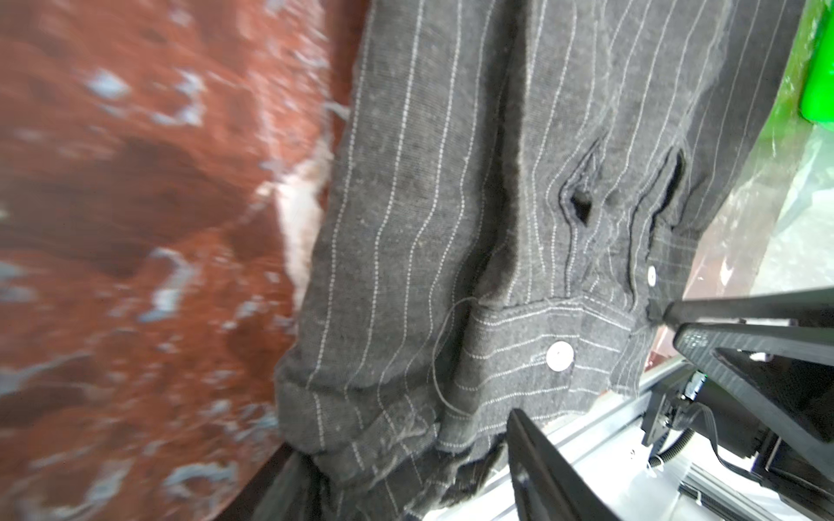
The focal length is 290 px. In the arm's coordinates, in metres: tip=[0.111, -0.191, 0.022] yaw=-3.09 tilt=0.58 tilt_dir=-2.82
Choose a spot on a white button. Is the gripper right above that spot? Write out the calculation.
White button: pixel (560, 351)
Spot straight below the gripper: (412, 429)
Offset right in the image ≈ 0.065 m
Offset up in the image ≈ 0.008 m
Image right, in the arm's axes = (cos(yaw), sin(yaw)) = (cos(-3.09), sin(-3.09)) = (-0.999, -0.052)
Image up, in the arm's axes = (-sin(yaw), cos(yaw)) = (0.052, -0.999)
Move = offset right * image right + offset up * image up = 0.065 * (-0.999, -0.052) + 0.008 * (0.052, -0.999) = (-0.065, -0.011) m
New position = tip + move = (0.111, -0.191) + (-0.065, -0.011) = (0.046, -0.202) m
Distance to move = sqrt((-0.065)^2 + (-0.011)^2) = 0.066 m
Lined up (within 0.02 m)? 0.066 >= 0.02, so no
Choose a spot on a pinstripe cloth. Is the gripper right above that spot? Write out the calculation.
Pinstripe cloth: pixel (551, 133)
Spot straight below the gripper: (412, 429)
Offset right in the image ≈ 0.044 m
Offset up in the image ≈ 0.084 m
Image right, in the arm's axes = (cos(yaw), sin(yaw)) = (cos(-3.09), sin(-3.09)) = (-0.999, -0.052)
Image up, in the arm's axes = (-sin(yaw), cos(yaw)) = (0.052, -0.999)
Move = offset right * image right + offset up * image up = 0.044 * (-0.999, -0.052) + 0.084 * (0.052, -0.999) = (-0.040, -0.086) m
New position = tip + move = (0.111, -0.191) + (-0.040, -0.086) = (0.071, -0.277) m
Distance to move = sqrt((-0.040)^2 + (-0.086)^2) = 0.095 m
Lined up (within 0.02 m)? 0.095 >= 0.02, so no
